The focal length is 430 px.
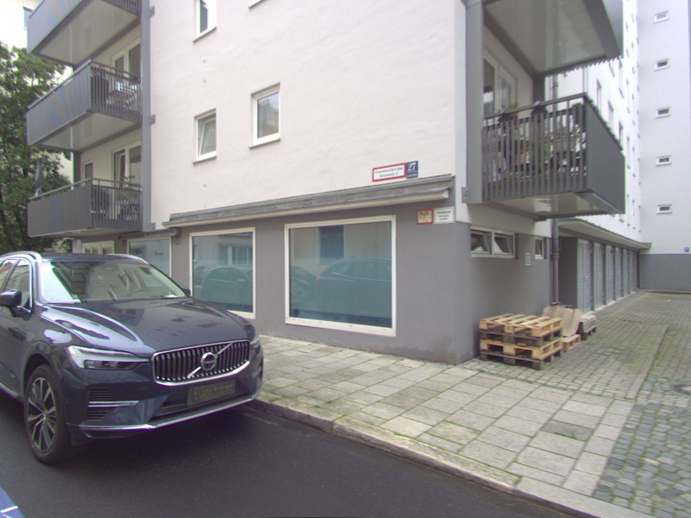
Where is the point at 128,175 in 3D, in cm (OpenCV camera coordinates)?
(-621, -232, 1192)

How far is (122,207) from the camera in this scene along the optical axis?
10.8 meters

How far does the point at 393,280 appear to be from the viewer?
680cm

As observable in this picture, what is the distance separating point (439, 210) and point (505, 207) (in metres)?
1.94

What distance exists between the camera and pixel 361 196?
6.81 metres

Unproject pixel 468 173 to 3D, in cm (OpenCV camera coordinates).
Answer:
(172, -116, 618)

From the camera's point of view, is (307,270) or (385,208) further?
(307,270)

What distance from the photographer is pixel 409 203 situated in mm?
6347

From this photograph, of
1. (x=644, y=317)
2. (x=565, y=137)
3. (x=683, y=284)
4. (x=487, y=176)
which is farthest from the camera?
(x=683, y=284)

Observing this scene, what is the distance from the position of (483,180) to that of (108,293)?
5.16 m

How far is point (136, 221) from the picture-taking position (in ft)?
35.1

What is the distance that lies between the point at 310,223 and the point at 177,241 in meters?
4.33

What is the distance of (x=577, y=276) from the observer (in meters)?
12.3

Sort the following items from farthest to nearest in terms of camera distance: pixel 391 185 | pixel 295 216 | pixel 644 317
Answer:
1. pixel 644 317
2. pixel 295 216
3. pixel 391 185

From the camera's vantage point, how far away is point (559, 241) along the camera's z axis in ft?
32.3

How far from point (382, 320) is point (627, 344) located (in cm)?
462

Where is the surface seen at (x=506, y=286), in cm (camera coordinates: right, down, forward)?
(271, 45, 749)

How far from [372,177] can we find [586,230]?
26.2 ft

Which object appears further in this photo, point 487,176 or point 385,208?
point 385,208

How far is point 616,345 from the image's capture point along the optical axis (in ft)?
25.9

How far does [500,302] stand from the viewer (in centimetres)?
726

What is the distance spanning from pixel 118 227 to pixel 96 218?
2448 mm

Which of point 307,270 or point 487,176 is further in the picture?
point 307,270
